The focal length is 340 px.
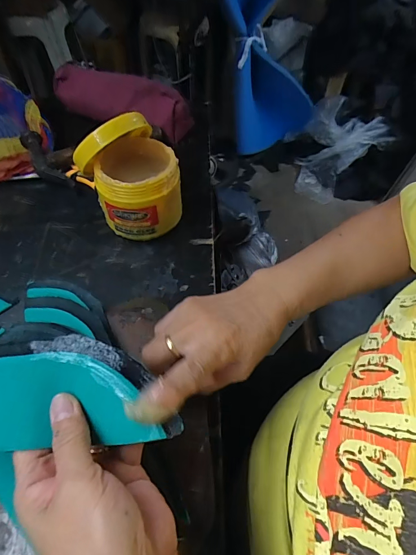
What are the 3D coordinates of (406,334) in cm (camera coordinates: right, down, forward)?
(11.9, 3.4, 20.6)

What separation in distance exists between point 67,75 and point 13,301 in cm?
40.4

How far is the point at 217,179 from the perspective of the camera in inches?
63.57

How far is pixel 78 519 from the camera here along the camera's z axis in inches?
6.47

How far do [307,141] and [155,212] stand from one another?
4.833 feet

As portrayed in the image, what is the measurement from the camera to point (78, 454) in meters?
0.189

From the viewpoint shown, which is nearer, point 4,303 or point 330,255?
point 330,255

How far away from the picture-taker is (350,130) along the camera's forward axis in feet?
4.866

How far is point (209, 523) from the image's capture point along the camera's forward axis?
257 millimetres

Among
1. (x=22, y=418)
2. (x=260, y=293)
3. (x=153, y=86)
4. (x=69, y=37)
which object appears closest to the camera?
(x=22, y=418)

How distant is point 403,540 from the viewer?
0.152 m

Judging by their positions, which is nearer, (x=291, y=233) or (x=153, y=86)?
(x=153, y=86)

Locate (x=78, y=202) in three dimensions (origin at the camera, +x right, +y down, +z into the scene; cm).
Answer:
(-17.6, -10.2, 46.5)

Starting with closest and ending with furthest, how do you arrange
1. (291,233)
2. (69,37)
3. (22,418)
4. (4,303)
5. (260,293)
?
(22,418) → (260,293) → (4,303) → (291,233) → (69,37)

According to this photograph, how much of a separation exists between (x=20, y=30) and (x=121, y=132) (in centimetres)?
158.7

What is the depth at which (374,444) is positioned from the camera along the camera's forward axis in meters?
0.192

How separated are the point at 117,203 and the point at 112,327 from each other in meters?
0.134

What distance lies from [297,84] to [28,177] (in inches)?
63.49

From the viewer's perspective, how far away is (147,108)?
526mm

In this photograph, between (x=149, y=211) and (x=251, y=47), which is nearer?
(x=149, y=211)

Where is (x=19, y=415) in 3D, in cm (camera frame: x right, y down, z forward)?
(-11.6, 8.5, 21.2)

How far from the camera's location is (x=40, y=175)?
1.557 feet

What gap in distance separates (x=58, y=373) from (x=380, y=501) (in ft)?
0.639
